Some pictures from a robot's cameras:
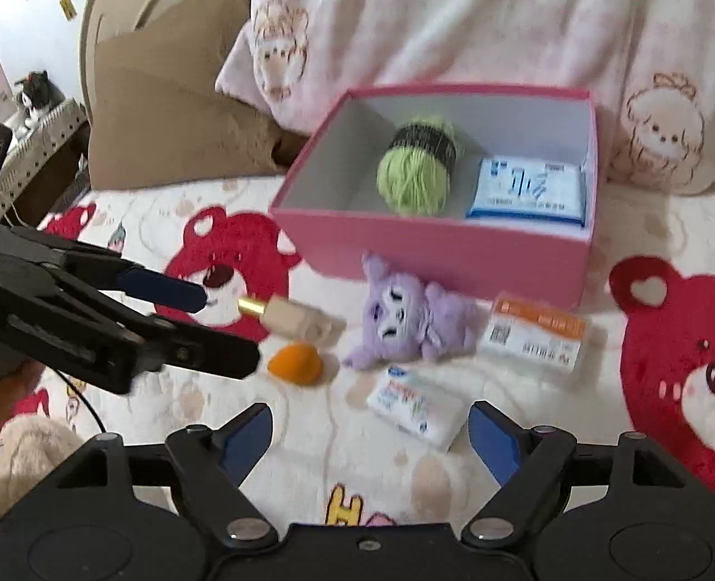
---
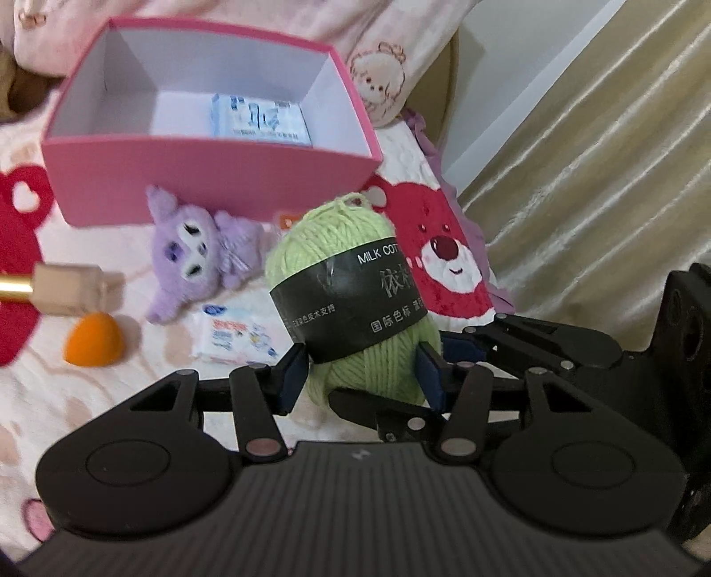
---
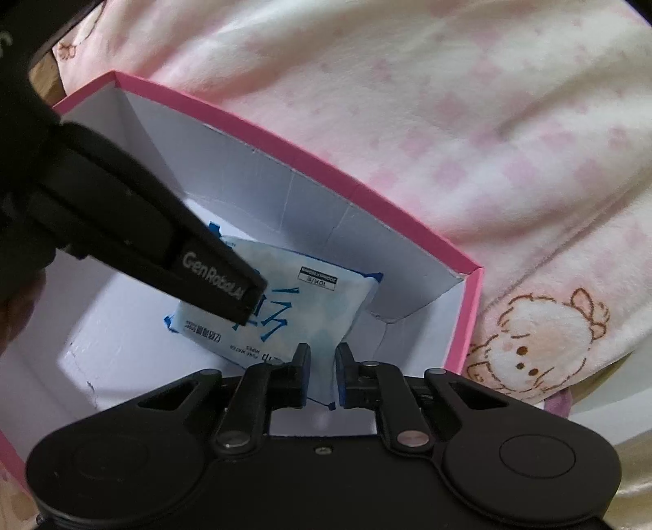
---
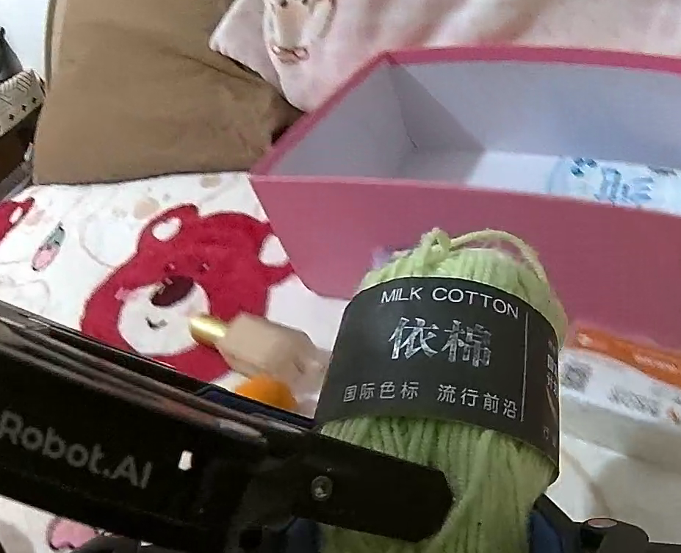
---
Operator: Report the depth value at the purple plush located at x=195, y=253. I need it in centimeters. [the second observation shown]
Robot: 23.6 centimeters from the camera.
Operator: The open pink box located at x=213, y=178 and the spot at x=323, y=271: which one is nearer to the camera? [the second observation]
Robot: The spot at x=323, y=271 is nearer the lens.
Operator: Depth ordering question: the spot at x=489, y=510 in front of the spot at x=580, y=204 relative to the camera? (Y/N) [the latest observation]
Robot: Y
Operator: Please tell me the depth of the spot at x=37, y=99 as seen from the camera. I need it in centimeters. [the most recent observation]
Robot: I'd estimate 142.0 centimeters.
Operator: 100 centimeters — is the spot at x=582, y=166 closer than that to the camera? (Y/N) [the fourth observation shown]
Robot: Y
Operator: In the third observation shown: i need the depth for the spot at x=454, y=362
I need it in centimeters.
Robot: That's 14.1 centimeters.
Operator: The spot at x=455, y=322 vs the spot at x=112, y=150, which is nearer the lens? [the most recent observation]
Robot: The nearer one is the spot at x=455, y=322.
